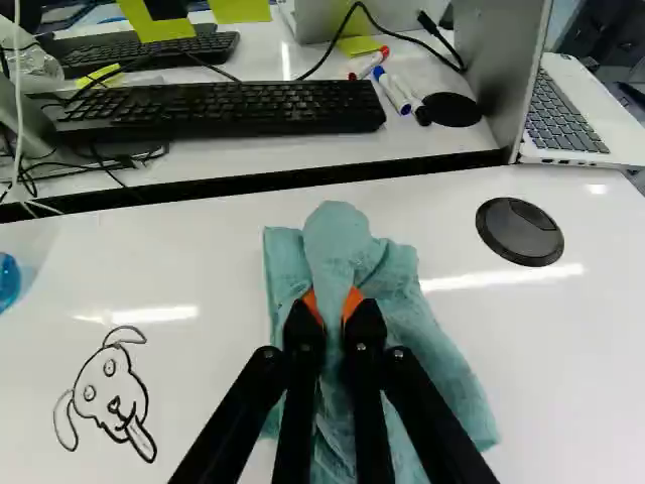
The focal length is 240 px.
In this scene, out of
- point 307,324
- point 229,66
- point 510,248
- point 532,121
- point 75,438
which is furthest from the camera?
point 229,66

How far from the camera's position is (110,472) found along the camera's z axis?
6.31 inches

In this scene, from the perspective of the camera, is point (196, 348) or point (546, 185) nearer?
point (196, 348)

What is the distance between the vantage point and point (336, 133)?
1.096ft

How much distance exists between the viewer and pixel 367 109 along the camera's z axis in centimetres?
32.2

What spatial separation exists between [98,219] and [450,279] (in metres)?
0.386

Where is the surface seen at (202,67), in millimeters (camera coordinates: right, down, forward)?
(-233, -331, 425)

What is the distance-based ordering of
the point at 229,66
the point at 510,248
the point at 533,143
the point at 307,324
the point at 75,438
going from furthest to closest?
1. the point at 229,66
2. the point at 533,143
3. the point at 510,248
4. the point at 75,438
5. the point at 307,324

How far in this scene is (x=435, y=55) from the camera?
447 millimetres

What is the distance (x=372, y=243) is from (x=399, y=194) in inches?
5.31

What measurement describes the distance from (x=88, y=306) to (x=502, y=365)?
0.370 metres

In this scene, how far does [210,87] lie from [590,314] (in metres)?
0.527

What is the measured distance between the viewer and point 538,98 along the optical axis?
355mm

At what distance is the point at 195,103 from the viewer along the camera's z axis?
0.320m

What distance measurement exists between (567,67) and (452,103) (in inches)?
10.32

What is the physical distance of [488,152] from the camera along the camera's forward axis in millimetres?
315

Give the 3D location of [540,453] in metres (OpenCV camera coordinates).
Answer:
(0.150, 0.145, 0.165)

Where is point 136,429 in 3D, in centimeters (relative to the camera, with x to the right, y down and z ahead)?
(-14.5, 13.2, 17.4)

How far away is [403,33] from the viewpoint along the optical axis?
1.614 feet

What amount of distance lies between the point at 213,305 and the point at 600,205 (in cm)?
44.2

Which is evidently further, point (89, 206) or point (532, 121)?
point (532, 121)

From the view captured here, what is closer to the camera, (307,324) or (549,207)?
(307,324)

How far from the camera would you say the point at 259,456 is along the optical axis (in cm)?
16.6
